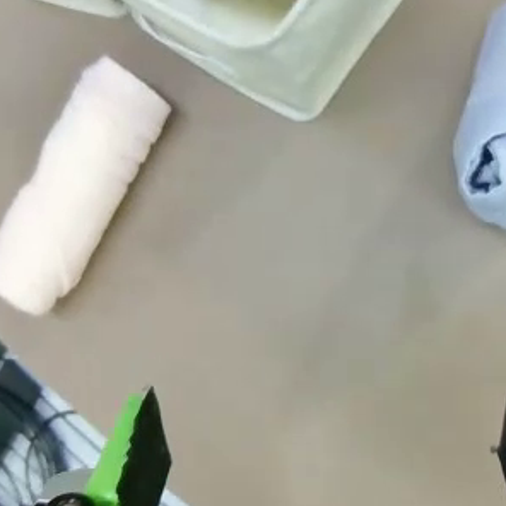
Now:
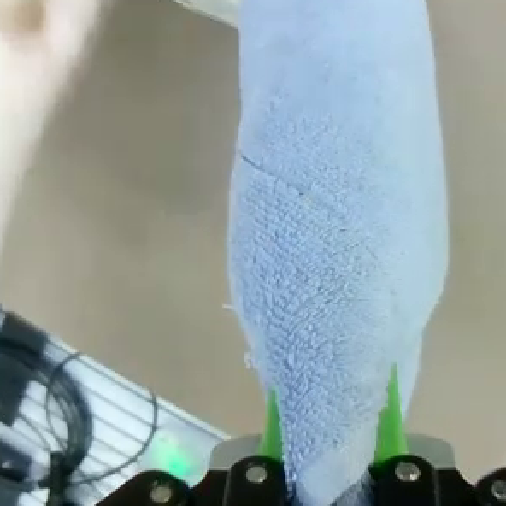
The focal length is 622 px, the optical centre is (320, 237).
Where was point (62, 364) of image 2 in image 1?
[48, 421]
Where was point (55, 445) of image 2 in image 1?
[28, 499]
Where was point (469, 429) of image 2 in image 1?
out of view
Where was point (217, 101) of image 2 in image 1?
[201, 150]
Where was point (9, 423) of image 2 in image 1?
out of view
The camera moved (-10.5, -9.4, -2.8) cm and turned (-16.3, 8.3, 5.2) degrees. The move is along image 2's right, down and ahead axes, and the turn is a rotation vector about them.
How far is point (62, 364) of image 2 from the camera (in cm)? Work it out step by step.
Match in image 1: (48, 421)
Lens distortion: too large to triangulate
Depth by eye ≈ 69.6 cm
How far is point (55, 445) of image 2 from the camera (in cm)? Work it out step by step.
Match in image 1: (28, 499)
Lens distortion: too large to triangulate
Depth by eye ≈ 72.2 cm
